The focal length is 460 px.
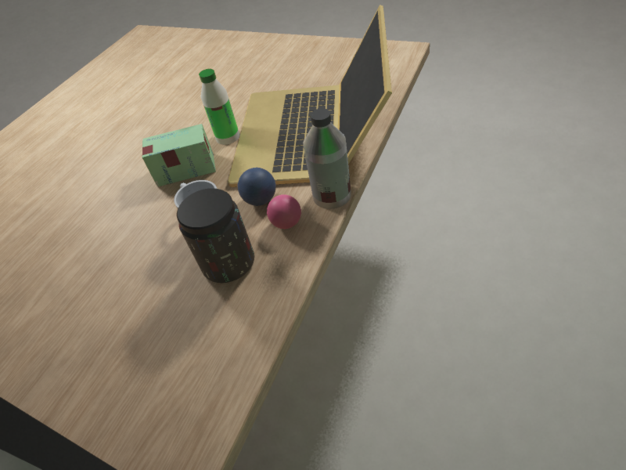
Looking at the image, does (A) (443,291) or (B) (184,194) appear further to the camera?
(A) (443,291)

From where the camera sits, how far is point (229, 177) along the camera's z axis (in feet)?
2.84

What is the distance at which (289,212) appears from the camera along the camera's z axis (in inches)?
28.91

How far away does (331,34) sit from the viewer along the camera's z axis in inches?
104.65

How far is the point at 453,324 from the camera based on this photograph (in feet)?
4.41

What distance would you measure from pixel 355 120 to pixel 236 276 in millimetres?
345

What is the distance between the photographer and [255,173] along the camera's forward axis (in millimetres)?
777

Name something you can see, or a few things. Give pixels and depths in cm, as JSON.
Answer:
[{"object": "laptop", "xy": [291, 110], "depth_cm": 98.7}, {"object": "bottle", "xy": [218, 108], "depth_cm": 89.3}, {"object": "jar", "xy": [216, 235], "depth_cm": 63.3}]

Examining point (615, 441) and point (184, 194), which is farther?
point (615, 441)

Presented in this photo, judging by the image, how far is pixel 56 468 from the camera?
0.29 m

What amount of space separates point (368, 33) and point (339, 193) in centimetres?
36.7

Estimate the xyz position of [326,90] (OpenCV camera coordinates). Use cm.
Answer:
(3.0, -32.0, 101.9)

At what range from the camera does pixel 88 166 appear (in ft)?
3.18

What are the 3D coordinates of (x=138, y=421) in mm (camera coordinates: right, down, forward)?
(-222, 238, 586)

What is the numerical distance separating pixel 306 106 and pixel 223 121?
0.19 m

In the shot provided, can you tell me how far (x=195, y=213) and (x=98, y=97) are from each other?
0.72 metres

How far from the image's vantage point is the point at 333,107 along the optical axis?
96.9cm

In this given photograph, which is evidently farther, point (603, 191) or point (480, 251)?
point (603, 191)
